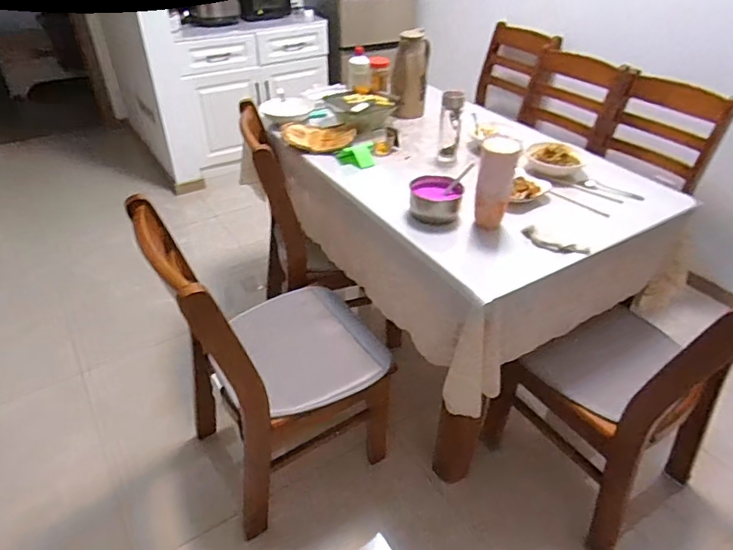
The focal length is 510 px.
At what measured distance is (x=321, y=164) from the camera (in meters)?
1.504

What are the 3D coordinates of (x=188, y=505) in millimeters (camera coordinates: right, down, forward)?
(-494, 639, 1407)

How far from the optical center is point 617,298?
4.713 ft

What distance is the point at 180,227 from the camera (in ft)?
8.873

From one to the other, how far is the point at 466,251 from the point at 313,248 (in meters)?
0.539

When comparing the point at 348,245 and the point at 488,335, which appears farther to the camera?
the point at 348,245

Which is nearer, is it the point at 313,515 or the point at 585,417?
the point at 585,417

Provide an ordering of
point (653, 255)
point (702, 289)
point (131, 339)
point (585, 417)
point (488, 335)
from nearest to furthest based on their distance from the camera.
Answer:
1. point (488, 335)
2. point (585, 417)
3. point (653, 255)
4. point (131, 339)
5. point (702, 289)

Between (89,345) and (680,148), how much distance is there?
7.673 feet

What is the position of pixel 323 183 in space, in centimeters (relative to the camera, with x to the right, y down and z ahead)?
(-12.5, -26.6, 148.0)

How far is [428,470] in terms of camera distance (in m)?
1.620

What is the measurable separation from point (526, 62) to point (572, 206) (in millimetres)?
1558

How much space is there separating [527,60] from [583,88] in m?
0.469

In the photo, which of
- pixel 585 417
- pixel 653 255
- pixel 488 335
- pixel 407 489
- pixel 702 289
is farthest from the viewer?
pixel 702 289

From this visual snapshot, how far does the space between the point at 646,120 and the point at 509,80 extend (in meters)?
0.903

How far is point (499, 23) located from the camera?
2.607 m

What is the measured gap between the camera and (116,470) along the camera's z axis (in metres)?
1.510

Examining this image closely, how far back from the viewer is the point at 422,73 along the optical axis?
172.8 cm

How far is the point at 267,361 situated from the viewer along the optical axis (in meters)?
1.407

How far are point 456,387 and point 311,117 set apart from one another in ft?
3.531

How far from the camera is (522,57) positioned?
259.7 centimetres

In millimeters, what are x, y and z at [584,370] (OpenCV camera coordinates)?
(660, 290, 1539)
